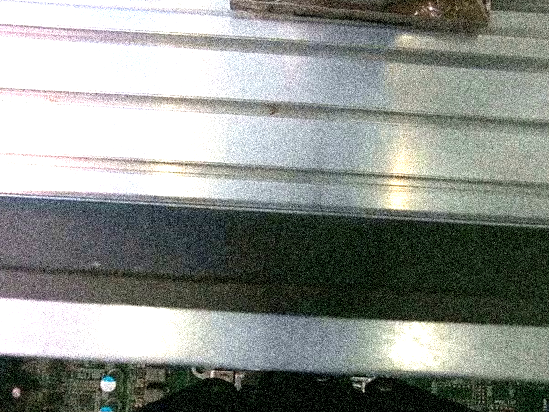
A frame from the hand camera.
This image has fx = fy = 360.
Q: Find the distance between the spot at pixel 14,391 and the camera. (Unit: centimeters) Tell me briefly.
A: About 17.2 centimeters.
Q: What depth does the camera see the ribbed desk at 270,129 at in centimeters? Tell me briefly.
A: Estimated at 22.4 centimeters.
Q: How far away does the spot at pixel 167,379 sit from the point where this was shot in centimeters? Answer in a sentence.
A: The depth is 18.2 centimeters.
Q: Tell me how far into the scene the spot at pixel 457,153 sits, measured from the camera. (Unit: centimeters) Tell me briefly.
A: Estimated at 22.6 centimeters.
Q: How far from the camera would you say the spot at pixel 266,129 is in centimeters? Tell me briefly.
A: Close to 22.4 centimeters.
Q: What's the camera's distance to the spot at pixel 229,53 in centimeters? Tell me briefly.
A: Estimated at 22.3 centimeters.
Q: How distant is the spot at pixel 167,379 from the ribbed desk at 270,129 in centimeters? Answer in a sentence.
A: It comes to 15.2 centimeters.
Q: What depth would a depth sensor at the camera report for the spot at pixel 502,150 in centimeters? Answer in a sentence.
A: It's roughly 22.6 centimeters from the lens.
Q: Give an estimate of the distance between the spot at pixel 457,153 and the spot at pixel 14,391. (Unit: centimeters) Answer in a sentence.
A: They're about 27.7 centimeters apart.
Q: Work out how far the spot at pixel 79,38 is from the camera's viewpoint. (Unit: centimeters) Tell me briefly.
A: Close to 22.0 centimeters.
